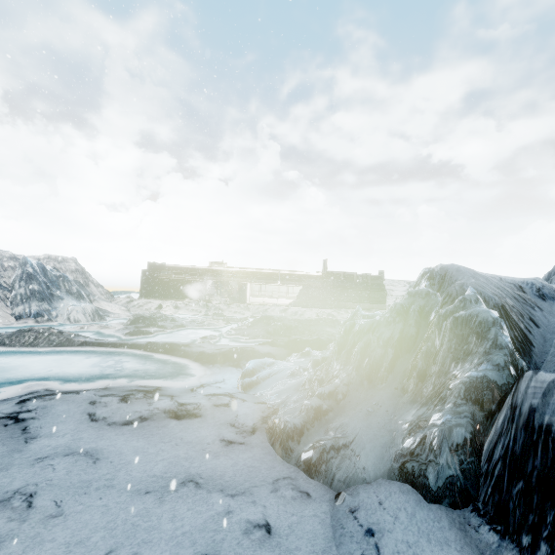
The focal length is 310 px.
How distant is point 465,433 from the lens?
5.36 m

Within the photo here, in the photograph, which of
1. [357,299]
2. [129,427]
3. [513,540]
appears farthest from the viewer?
[357,299]

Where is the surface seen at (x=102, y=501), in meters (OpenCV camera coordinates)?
(-3.24, 4.17, 5.71)

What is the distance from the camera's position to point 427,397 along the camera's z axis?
6765 millimetres

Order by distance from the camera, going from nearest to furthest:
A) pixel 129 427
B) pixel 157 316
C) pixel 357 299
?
pixel 129 427, pixel 157 316, pixel 357 299

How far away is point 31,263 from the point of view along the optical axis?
2848 cm

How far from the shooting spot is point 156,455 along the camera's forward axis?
7.36 metres

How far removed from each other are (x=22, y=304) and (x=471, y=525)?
31.6m

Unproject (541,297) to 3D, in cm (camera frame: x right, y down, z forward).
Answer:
(850, 69, 1011)

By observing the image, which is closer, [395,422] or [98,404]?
[395,422]

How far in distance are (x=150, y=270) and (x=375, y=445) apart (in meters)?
40.3

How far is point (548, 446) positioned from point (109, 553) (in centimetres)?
653

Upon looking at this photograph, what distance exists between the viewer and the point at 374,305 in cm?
4132

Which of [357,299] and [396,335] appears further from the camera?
[357,299]

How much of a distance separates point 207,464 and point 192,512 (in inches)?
62.4

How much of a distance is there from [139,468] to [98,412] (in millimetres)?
3272

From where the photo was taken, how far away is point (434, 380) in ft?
22.4

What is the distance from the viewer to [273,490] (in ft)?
20.8

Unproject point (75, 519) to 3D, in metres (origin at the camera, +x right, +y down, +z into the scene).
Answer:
(-3.44, 4.14, 5.25)

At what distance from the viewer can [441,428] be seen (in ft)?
18.2

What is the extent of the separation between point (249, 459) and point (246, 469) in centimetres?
40

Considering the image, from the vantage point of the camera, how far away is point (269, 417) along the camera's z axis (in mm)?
9367

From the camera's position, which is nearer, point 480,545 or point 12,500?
point 480,545
